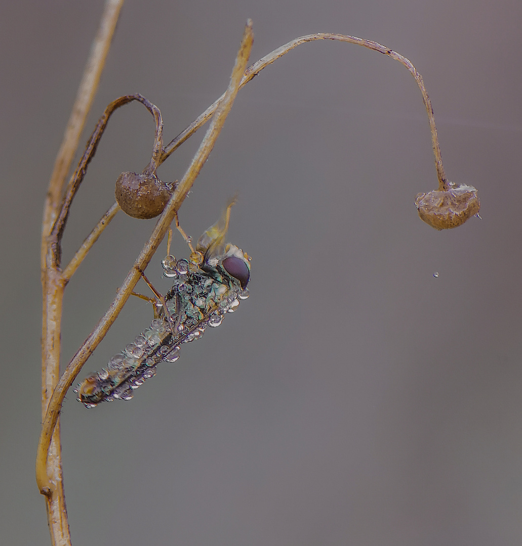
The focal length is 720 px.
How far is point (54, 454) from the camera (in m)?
0.030
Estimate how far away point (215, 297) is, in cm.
3.1
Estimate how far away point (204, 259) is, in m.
0.032
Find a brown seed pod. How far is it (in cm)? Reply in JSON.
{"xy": [447, 206], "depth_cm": 2.8}
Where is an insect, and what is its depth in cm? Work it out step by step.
Location: (177, 314)
Edge pixels: (88, 407), (233, 200)
Span in the image = sqrt((233 - 88)**2 + (407 - 200)**2) = 253 px
Actual span ~ 1.1 cm
Distance from the camera = focal length * actual span / span in the image = 720 * 1.1 / 253 = 3.1 cm
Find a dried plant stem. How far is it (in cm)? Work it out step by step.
Location: (138, 263)
Edge pixels: (36, 479), (249, 23)
Span in the image = sqrt((249 - 36)**2 + (479 - 23)**2) = 503 px
Actual span ~ 1.9 cm
Distance from the camera = focal length * actual span / span in the image = 720 * 1.9 / 503 = 2.7 cm
